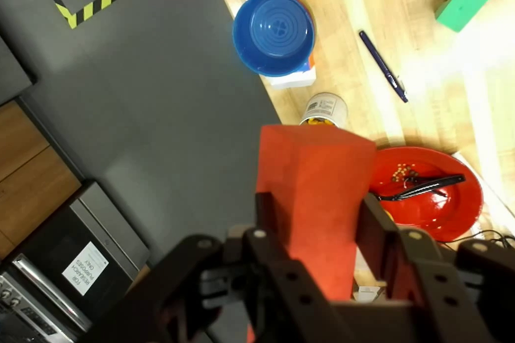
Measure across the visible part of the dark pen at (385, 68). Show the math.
Real size ≈ 14.1 cm
Edge pixels: (359, 32), (408, 100)
Size in the image = sqrt((408 - 359)^2 + (100 - 32)^2) = 84 px
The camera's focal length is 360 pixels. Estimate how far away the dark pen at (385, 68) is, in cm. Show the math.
Depth = focal length * real size / size in the image = 360 * 14.1 / 84 = 60.4 cm
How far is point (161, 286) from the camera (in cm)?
9.6
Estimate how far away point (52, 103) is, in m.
2.332
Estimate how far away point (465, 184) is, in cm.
65.4
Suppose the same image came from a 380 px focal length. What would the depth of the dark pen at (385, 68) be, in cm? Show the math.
Depth = focal length * real size / size in the image = 380 * 14.1 / 84 = 63.8 cm
